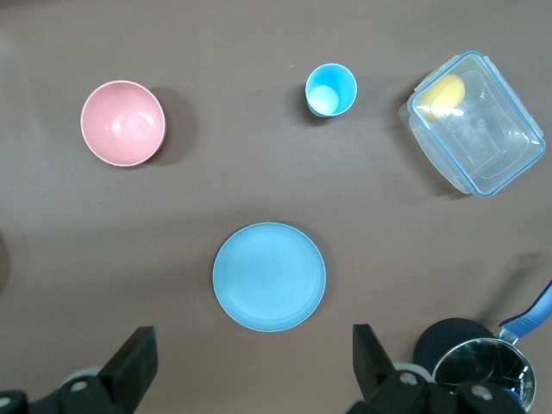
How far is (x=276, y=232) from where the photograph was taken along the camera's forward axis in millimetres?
603

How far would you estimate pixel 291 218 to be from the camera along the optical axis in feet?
1.981

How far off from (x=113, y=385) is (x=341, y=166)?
0.526 metres

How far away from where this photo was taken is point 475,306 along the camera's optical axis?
0.618 m

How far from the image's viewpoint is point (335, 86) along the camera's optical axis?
1.836ft

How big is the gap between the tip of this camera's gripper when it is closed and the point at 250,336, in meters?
0.502

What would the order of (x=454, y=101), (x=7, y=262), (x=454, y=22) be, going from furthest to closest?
(x=7, y=262), (x=454, y=22), (x=454, y=101)

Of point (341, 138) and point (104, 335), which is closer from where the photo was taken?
point (341, 138)

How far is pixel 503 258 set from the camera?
0.607 m

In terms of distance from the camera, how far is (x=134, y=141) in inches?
23.04

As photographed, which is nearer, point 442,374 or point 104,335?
point 442,374

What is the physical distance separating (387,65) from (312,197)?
10.24 inches

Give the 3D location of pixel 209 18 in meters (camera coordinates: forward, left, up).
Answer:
(0.566, 0.118, 0.324)

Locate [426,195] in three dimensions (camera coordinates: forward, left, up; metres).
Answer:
(0.596, -0.266, 0.023)

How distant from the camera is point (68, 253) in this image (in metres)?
0.614

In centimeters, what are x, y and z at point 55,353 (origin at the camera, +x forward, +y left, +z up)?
(63.6, 42.8, -27.9)

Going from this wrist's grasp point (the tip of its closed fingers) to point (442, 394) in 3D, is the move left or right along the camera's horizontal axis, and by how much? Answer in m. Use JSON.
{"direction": "right", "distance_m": 0.062}

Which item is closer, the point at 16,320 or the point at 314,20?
the point at 314,20

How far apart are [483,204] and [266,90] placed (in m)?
0.437

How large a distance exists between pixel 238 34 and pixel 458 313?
0.642 meters

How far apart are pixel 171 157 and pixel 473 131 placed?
20.11 inches

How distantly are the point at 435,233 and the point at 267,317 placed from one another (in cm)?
34.2

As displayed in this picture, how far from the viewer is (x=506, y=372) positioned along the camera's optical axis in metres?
0.568

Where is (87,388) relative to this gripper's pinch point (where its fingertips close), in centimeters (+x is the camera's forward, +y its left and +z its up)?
(-6.1, 4.8, 0.4)

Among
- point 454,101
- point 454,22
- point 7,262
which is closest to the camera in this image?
point 454,101

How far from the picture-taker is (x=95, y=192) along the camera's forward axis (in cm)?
60.2

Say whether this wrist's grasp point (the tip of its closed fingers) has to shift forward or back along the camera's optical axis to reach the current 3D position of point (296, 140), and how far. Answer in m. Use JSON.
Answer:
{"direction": "forward", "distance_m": 0.424}
